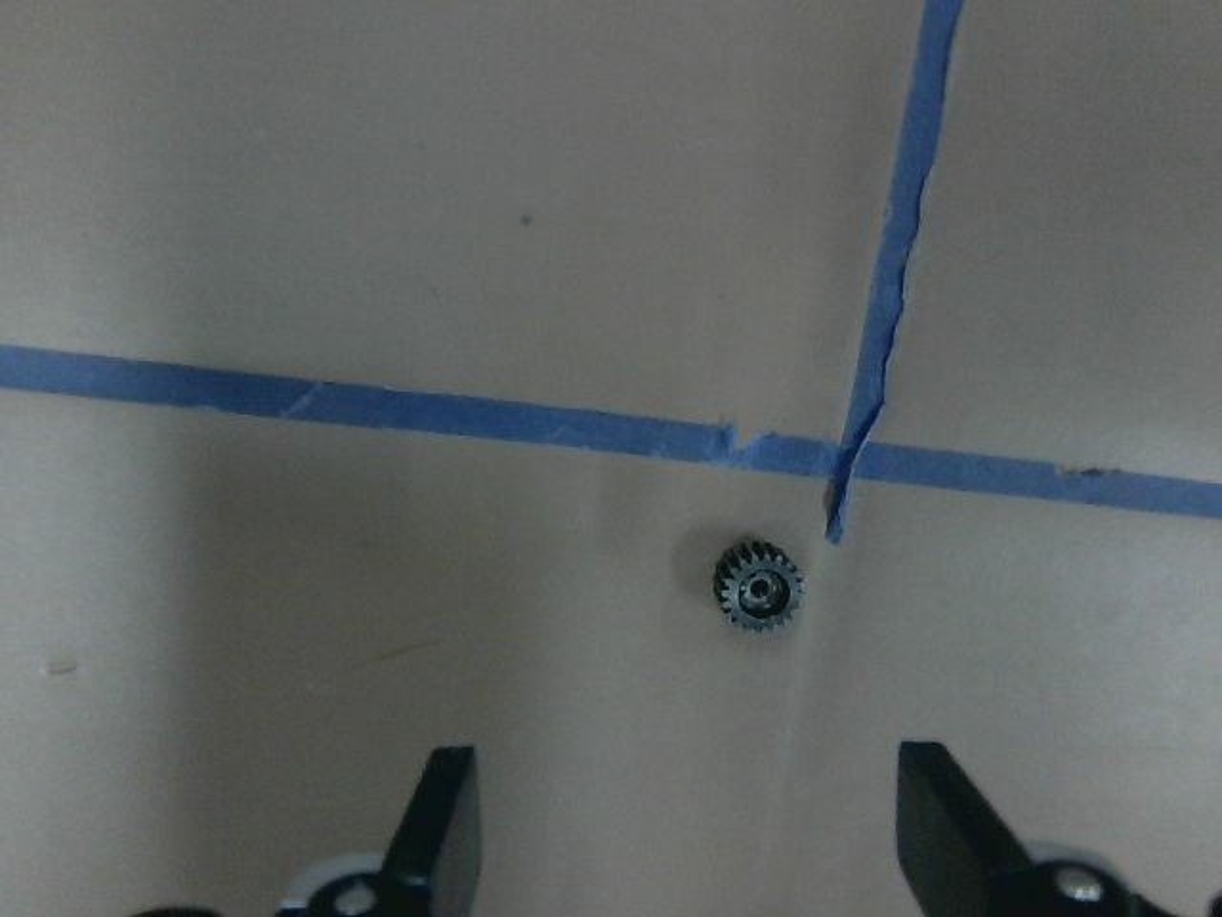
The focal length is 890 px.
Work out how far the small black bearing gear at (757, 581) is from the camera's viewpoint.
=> 22.7 cm.
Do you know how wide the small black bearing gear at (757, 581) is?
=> 2.3 cm.
